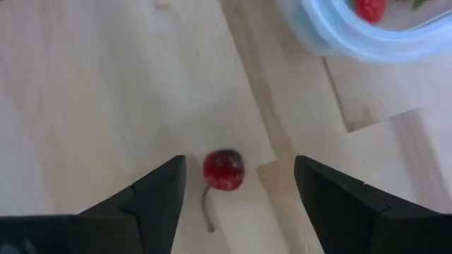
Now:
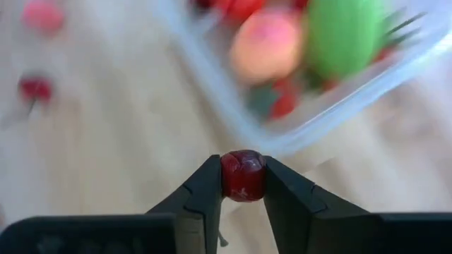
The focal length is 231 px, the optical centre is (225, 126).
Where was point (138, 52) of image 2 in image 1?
out of view
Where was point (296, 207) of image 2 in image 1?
on the gripper
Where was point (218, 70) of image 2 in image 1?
out of view
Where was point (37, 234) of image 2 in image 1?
on the gripper
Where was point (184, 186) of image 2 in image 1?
on the gripper
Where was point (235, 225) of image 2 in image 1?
[261, 186]
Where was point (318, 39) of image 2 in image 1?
out of view
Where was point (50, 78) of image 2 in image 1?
out of view
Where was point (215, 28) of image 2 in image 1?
out of view
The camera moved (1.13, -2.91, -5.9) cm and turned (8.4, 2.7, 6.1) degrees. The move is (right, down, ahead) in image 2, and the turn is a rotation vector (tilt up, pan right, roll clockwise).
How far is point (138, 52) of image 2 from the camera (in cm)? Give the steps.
In image 1: out of view, so can't triangulate
Estimated depth ≈ 20.3 cm
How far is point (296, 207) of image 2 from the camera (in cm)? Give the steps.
In image 1: it moves with the camera, so can't triangulate
Estimated depth ≈ 6.8 cm
